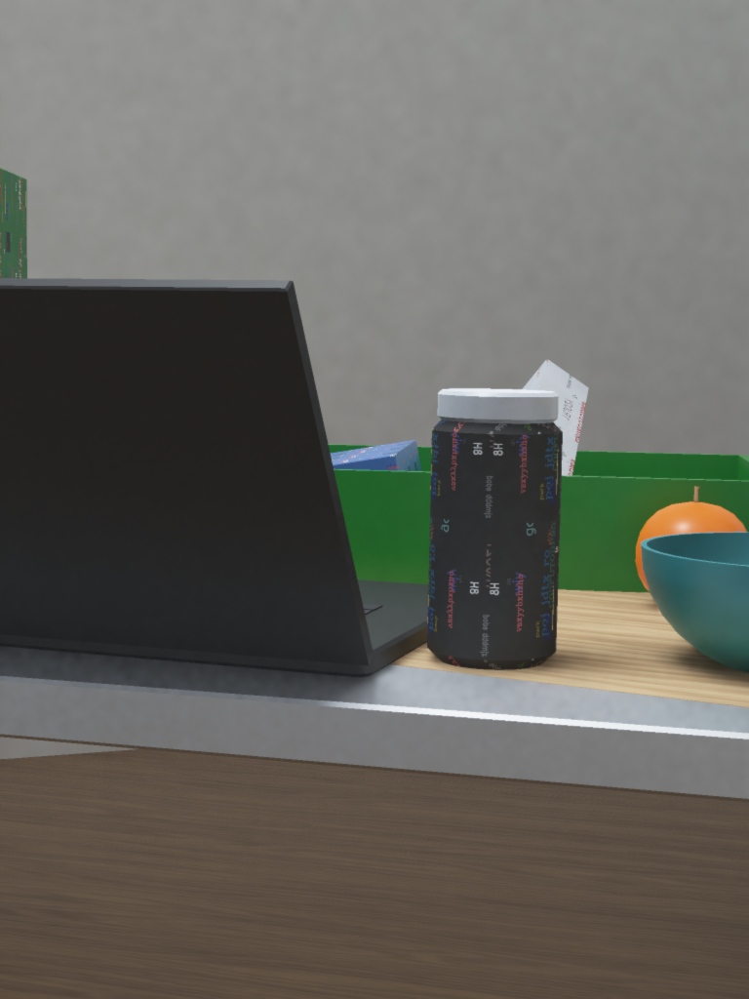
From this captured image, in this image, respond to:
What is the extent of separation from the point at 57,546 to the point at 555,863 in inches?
99.59

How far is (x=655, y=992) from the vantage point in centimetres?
255.4

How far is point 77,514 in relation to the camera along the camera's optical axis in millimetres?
774

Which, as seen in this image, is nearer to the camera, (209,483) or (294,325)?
(294,325)

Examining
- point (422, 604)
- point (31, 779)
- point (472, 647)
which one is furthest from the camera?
point (31, 779)

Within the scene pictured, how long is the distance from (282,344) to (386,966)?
83.78 inches

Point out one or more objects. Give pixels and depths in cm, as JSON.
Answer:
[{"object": "laptop", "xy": [178, 483], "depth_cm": 74.2}]

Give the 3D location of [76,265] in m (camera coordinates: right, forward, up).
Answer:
(-0.695, 3.821, 0.545)

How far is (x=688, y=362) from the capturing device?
14.543 ft

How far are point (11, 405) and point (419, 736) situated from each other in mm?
237

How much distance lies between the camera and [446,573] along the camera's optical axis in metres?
0.81

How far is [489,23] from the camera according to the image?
4.13 m

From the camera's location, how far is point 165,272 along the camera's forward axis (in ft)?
12.79

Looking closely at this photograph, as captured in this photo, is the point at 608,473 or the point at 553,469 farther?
the point at 608,473

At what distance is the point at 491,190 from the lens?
417.7cm

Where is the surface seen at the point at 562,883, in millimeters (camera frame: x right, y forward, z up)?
(351, 3061, -717)

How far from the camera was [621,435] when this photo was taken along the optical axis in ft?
14.38

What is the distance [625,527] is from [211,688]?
398mm
